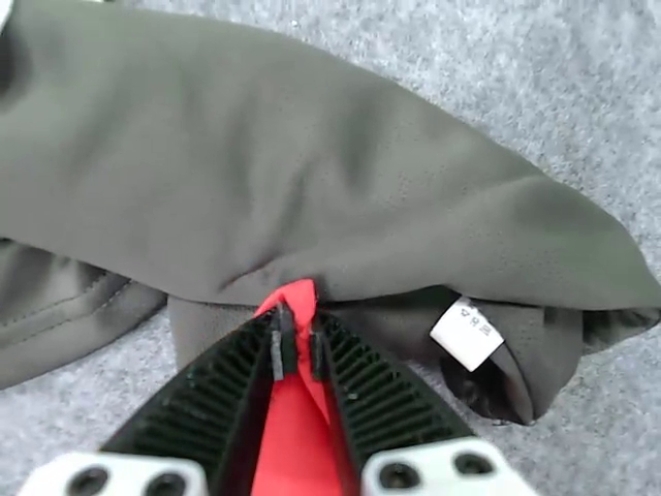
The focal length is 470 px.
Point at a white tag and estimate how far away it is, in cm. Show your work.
Position in the image: (462, 331)
Edge pixels: (449, 351), (484, 317)
Apparent span = sqrt((484 - 449)**2 + (351 - 317)**2) = 49 px
Actual span ~ 1.4 cm
Depth = focal length * actual span / apparent span = 470 * 1.4 / 49 = 13.4 cm
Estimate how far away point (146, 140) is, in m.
0.140
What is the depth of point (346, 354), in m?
0.107
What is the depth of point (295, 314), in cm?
13.4
